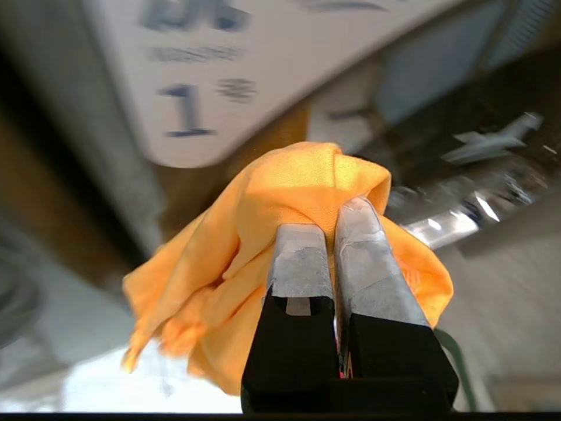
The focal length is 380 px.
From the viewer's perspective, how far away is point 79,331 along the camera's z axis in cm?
63.7

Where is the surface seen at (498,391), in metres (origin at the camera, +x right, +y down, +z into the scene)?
(0.513, 0.425, 0.853)

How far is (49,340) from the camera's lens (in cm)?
62.2

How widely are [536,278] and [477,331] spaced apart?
0.262 metres

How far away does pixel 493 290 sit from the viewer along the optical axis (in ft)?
3.267

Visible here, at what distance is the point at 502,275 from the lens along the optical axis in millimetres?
1017

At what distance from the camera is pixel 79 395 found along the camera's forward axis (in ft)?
2.588

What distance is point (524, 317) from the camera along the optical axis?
38.29 inches

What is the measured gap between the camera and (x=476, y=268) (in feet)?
3.328

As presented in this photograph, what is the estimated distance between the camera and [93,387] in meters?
0.798

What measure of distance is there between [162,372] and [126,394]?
8.0cm

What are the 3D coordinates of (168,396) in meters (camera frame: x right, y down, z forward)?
(-0.239, 0.396, 0.806)

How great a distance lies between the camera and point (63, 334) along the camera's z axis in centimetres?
62.1

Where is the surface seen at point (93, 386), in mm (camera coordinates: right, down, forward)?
(-392, 369, 799)
